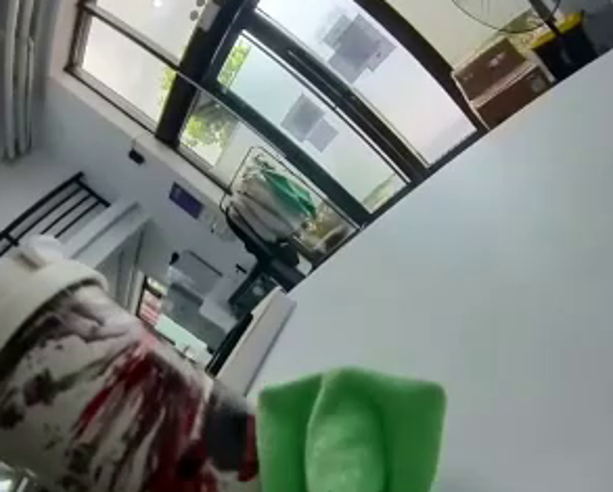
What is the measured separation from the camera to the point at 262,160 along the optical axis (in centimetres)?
333.0

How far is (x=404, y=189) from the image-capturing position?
3.294 meters

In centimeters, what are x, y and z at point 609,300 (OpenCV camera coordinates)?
(13.6, 1.5, 10.5)

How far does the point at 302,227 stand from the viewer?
11.758 ft

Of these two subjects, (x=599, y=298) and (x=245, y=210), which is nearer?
(x=599, y=298)

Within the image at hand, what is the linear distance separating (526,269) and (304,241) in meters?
4.160

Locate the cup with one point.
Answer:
(91, 398)

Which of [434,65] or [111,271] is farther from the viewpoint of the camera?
[111,271]

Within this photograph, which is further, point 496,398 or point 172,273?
point 172,273

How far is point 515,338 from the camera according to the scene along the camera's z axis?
136 millimetres

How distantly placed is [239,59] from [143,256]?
3.382 meters

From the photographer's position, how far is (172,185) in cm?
401.1

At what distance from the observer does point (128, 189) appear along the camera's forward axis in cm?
430.5

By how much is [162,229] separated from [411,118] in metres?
3.545

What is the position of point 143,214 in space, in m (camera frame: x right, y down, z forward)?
(-2.340, -0.534, 4.495)

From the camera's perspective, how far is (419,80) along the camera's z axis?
2.686 m

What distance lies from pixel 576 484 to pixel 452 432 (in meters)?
0.066

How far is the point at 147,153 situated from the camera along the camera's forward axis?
3.863 metres
